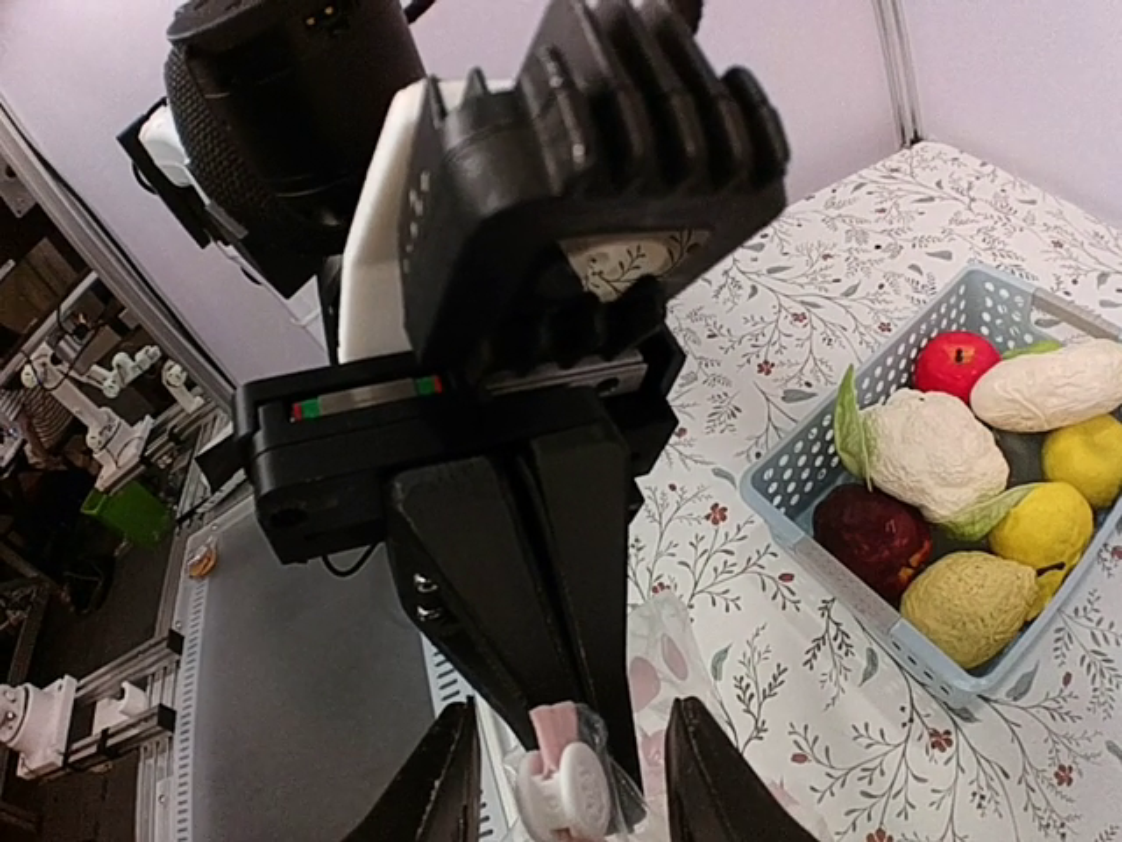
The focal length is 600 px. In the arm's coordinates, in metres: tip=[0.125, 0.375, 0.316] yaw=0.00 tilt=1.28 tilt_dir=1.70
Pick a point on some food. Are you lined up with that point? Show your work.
Food: pixel (972, 600)
Going straight down, the gripper lands at: (571, 724)
Offset right in the picture ≈ 0.140 m
Offset up in the picture ≈ 0.089 m
Picture right, in the arm's axes = (cos(yaw), sin(yaw)) = (cos(0.00), sin(0.00)) = (1.000, 0.000)
Picture up, in the arm's axes = (-sin(yaw), cos(yaw)) = (0.000, 1.000)
Move = offset right * picture right + offset up * picture up = 0.140 * (1.000, 0.000) + 0.089 * (0.000, 1.000) = (0.140, 0.089) m
Goal = tip + move = (0.125, 0.375) + (0.140, 0.089) = (0.265, 0.464) m
Distance to move = sqrt(0.140^2 + 0.089^2) = 0.166 m
Lined up (within 0.02 m)? 0.166 >= 0.02, so no
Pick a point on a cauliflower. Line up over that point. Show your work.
Cauliflower: pixel (937, 460)
Going straight down, the gripper lands at: (571, 724)
Offset right in the picture ≈ 0.149 m
Offset up in the picture ≈ 0.173 m
Picture right, in the arm's axes = (cos(yaw), sin(yaw)) = (cos(0.00), sin(0.00)) = (1.000, 0.000)
Picture up, in the arm's axes = (-sin(yaw), cos(yaw)) = (0.000, 1.000)
Move = offset right * picture right + offset up * picture up = 0.149 * (1.000, 0.000) + 0.173 * (0.000, 1.000) = (0.149, 0.173) m
Goal = tip + move = (0.125, 0.375) + (0.149, 0.173) = (0.274, 0.548) m
Distance to move = sqrt(0.149^2 + 0.173^2) = 0.228 m
Already lined up (within 0.02 m)? 0.228 >= 0.02, so no
